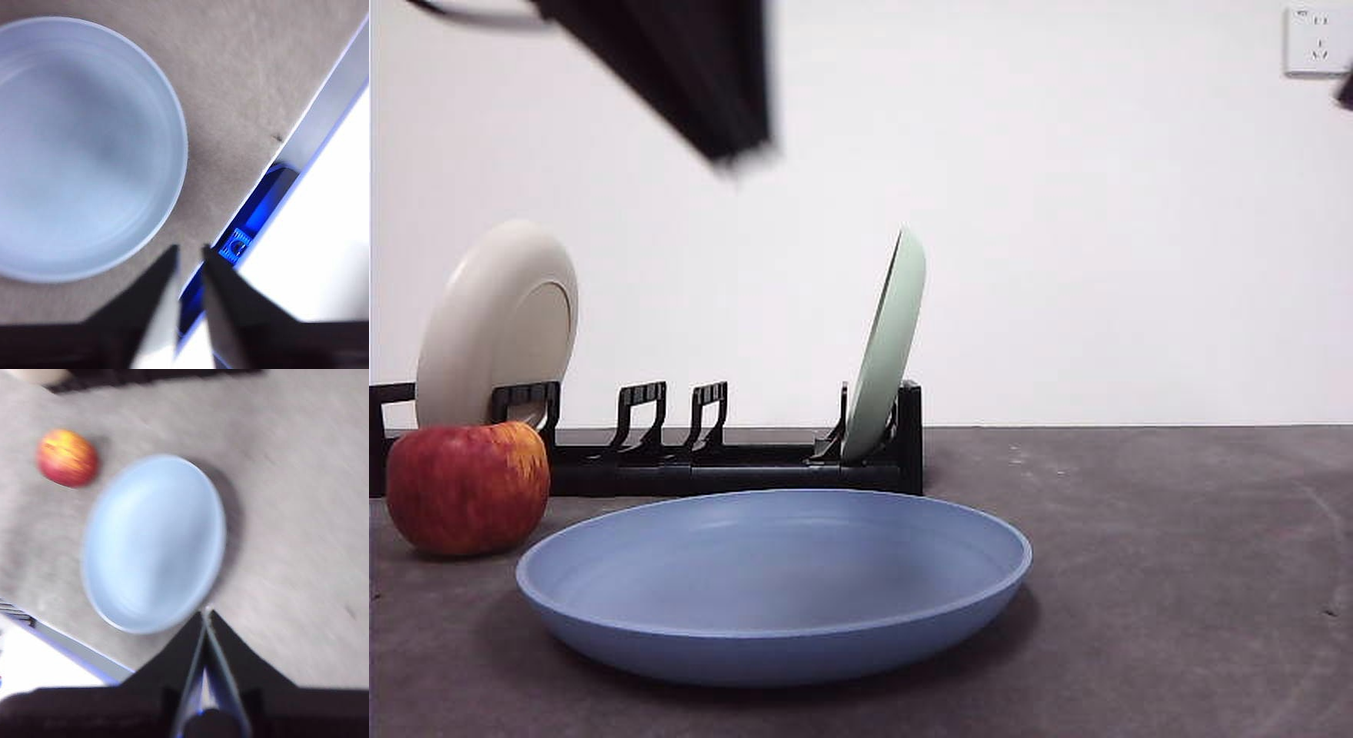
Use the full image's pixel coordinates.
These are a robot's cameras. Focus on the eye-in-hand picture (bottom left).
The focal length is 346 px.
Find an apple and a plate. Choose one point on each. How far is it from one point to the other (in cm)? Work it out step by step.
Apple: at (67, 458), depth ≈ 44.8 cm
Plate: at (154, 543), depth ≈ 41.2 cm
Gap in the image plane ≈ 16.1 cm
Depth gap = 44.8 − 41.2 = 3.6 cm
Straight-line distance = √(gap in the image plane² + depth gap²) = √(16.1² + 3.6²) = 16.5 cm
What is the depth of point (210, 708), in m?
0.078
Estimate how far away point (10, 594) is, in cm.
54.1
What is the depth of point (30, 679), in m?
0.470
